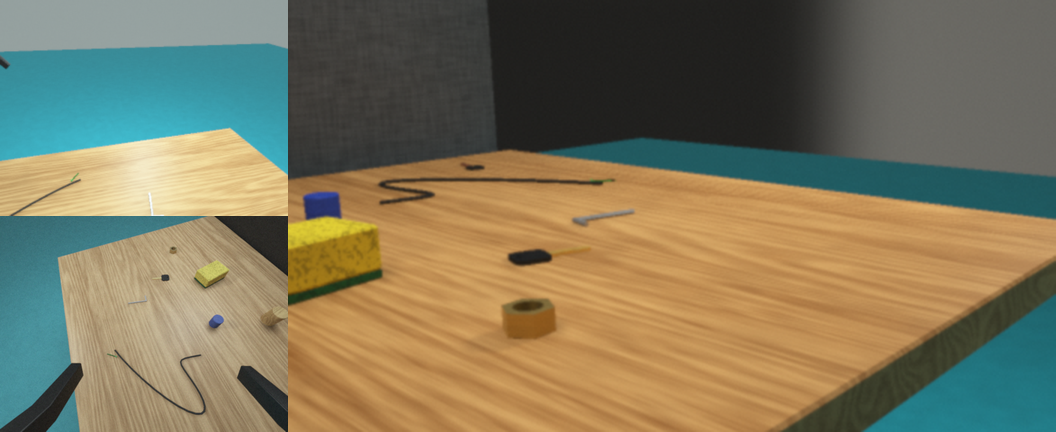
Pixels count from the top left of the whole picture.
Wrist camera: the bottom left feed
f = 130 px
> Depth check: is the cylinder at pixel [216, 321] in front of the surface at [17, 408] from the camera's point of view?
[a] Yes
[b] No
[a] Yes
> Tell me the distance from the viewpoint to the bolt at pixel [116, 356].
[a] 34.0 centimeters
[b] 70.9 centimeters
[a] 34.0 centimeters
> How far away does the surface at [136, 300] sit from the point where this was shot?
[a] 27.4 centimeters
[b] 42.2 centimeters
[b] 42.2 centimeters
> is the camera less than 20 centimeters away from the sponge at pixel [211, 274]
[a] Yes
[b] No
[b] No
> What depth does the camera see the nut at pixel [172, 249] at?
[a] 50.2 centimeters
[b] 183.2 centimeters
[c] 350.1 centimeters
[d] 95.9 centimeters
[a] 50.2 centimeters
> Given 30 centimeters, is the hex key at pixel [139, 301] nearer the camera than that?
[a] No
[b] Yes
[a] No
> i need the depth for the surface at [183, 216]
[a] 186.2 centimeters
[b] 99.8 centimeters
[a] 186.2 centimeters
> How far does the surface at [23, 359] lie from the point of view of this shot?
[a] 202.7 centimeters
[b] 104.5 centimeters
[b] 104.5 centimeters
